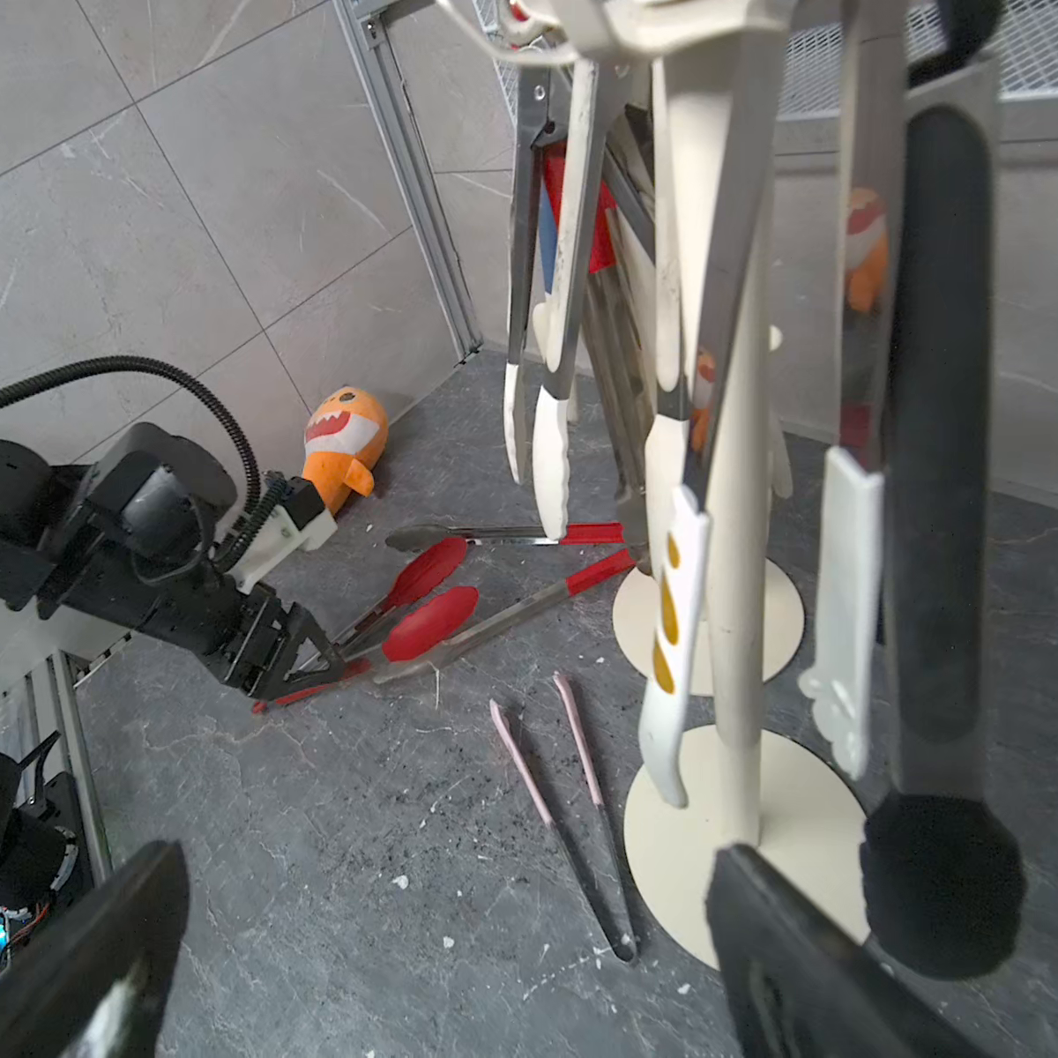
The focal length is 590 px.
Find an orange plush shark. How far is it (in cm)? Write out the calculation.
Location: (347, 424)
Opposite edges: (305, 440), (376, 460)
Size in pixels = √((376 − 305)² + (460 − 440)²) = 74 px
Real size ≈ 9.1 cm
Depth = focal length × real size ÷ size in pixels = 590 × 9.1 ÷ 74 = 72.6 cm
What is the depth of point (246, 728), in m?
0.568
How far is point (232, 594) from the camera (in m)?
0.416
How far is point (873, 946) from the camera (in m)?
0.312
